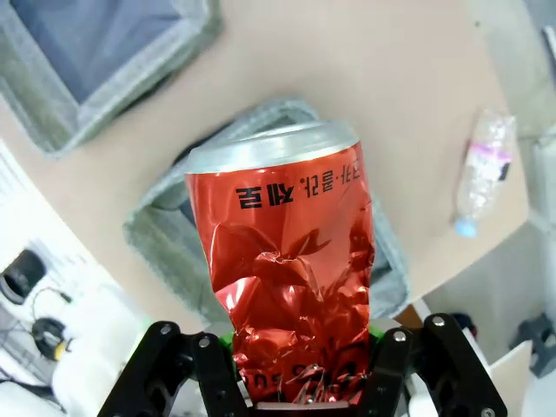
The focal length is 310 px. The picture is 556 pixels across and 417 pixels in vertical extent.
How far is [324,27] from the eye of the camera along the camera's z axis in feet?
0.962

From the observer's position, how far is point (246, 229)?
86 millimetres

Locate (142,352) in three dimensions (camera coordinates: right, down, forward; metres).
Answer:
(-0.045, 0.047, 0.095)

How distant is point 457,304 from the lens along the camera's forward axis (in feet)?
5.424

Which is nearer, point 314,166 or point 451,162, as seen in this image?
point 314,166

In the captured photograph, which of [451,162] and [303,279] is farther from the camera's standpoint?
[451,162]

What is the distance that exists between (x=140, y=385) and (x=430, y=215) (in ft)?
1.303

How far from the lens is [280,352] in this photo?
92mm

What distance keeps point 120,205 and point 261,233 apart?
33.6 cm

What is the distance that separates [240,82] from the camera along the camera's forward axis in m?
0.314

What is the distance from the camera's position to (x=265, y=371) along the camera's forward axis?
92 mm

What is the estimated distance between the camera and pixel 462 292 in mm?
1615

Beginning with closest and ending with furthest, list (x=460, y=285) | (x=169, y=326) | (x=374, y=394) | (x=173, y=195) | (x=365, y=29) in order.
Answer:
1. (x=374, y=394)
2. (x=169, y=326)
3. (x=365, y=29)
4. (x=173, y=195)
5. (x=460, y=285)

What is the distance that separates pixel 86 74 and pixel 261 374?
14.11 inches

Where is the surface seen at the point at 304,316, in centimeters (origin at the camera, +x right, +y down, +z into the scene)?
(0.8, 3.0, 9.1)

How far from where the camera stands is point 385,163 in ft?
1.179

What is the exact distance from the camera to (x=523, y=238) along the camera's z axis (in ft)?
4.907

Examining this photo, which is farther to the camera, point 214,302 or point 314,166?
point 214,302

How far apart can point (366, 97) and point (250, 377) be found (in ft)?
1.033

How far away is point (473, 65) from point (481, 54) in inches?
0.87

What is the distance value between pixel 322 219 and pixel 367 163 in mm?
293

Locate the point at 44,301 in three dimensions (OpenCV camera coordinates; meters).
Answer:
(-0.546, 0.202, 0.589)

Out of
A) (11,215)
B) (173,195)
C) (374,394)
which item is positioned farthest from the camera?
(11,215)
